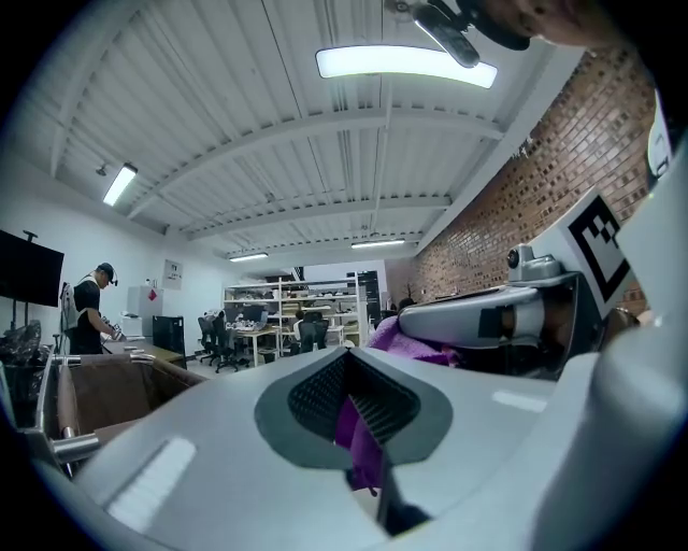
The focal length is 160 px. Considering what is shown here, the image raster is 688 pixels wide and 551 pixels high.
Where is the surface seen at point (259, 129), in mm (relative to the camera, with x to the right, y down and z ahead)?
(-802, -1306, 1171)

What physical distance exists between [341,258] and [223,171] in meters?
2.481

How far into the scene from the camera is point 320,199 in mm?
2164

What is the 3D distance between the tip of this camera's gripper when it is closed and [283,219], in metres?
2.438

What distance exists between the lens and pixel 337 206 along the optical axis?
2.278 metres

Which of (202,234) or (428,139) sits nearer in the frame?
(428,139)

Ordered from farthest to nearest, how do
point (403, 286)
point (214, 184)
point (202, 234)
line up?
point (403, 286) → point (202, 234) → point (214, 184)

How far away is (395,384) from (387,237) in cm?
323.4

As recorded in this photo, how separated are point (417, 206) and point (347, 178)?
3.722ft

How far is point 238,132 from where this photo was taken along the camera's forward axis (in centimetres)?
112.4

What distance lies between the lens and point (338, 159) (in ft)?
5.354

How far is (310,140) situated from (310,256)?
7.351 feet

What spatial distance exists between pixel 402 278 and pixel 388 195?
2.005 meters

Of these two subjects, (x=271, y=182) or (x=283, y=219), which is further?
(x=283, y=219)

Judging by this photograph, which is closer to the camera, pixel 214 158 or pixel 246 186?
pixel 214 158

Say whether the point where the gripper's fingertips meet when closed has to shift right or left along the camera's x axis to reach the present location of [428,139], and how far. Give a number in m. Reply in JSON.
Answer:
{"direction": "right", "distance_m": 0.927}

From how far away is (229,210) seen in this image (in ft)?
6.444

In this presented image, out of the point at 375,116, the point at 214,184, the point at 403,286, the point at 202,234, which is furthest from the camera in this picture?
the point at 403,286

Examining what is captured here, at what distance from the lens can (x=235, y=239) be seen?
2576 millimetres

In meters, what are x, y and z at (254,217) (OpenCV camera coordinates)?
(-1.363, -0.745, 2.239)

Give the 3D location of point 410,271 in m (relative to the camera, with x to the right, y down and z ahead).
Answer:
(1.514, 0.110, 3.573)

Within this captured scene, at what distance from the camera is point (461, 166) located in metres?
1.737

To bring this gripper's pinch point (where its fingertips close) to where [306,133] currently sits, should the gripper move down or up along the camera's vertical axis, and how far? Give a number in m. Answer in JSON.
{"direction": "up", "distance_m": 1.326}

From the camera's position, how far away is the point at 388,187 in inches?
81.61

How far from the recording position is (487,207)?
170.8 centimetres

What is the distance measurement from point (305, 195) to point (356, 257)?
1.699 meters

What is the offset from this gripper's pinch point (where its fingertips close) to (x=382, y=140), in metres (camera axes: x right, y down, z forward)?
(0.393, -1.385, 1.329)
